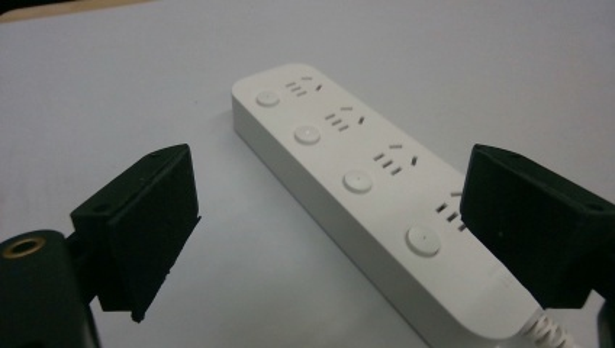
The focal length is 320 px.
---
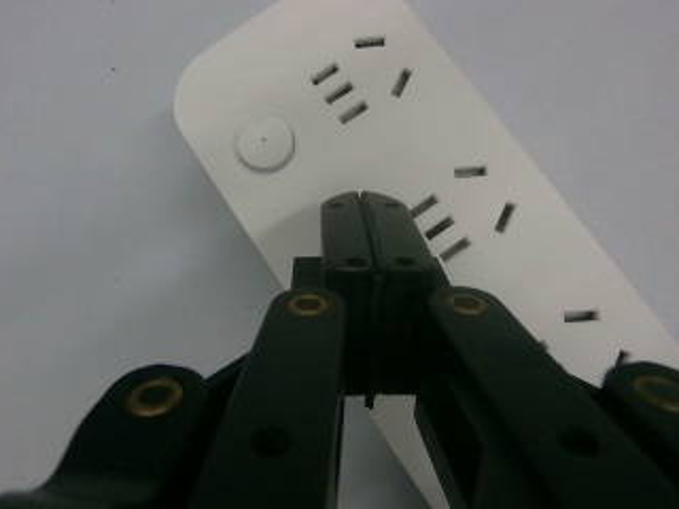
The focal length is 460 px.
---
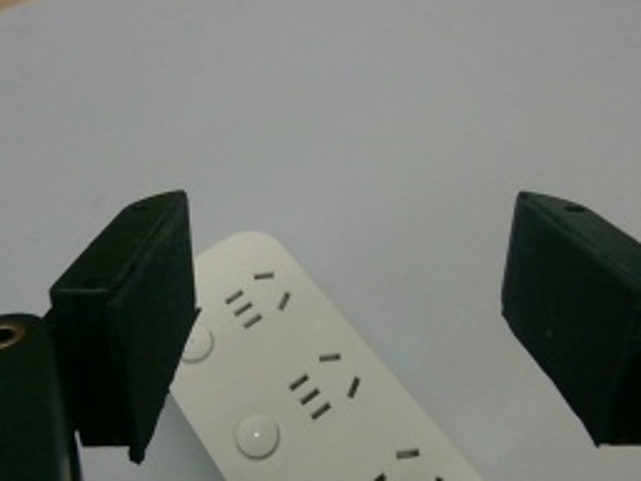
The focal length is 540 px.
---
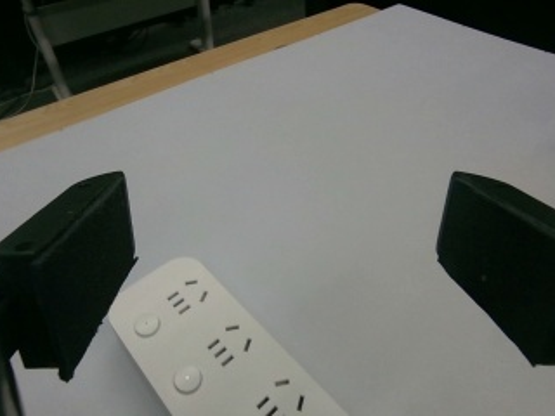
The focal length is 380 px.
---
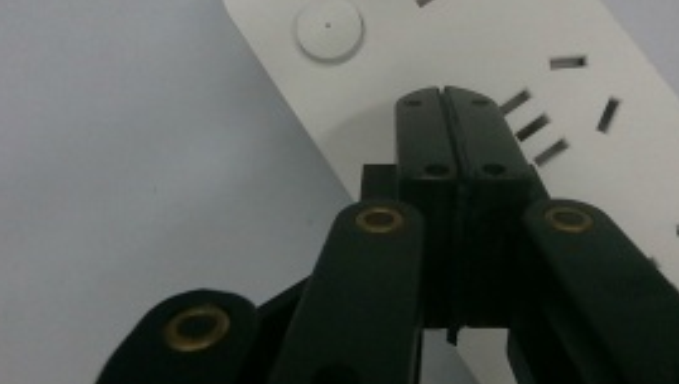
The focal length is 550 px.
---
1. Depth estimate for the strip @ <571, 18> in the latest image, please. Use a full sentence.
The range from the camera to the strip @ <571, 18> in the latest image is 10.9 centimetres.
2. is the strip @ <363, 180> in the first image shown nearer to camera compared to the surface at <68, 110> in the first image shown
Yes.
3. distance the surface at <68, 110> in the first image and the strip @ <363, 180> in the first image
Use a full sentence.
The surface at <68, 110> in the first image and the strip @ <363, 180> in the first image are 22.9 centimetres apart.
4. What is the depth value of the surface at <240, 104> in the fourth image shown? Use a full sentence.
Measured from the camera, the surface at <240, 104> in the fourth image shown is 45.7 centimetres away.
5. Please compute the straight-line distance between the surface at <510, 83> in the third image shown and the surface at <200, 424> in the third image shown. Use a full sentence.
The distance of the surface at <510, 83> in the third image shown from the surface at <200, 424> in the third image shown is about 24.8 centimetres.
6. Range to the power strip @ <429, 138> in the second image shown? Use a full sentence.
Relative to the camera, the power strip @ <429, 138> in the second image shown sits at a depth of 11.4 centimetres.
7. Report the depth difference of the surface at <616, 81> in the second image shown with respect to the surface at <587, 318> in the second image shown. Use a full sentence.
The camera's distance to the surface at <616, 81> in the second image shown is greater than its distance to the surface at <587, 318> in the second image shown by 4.1 centimetres.
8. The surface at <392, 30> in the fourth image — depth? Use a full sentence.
The camera sees the surface at <392, 30> in the fourth image at a depth of 62.7 centimetres.
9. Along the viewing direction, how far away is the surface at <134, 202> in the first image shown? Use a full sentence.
From where the picture was taken, the surface at <134, 202> in the first image shown is about 6.8 centimetres away.
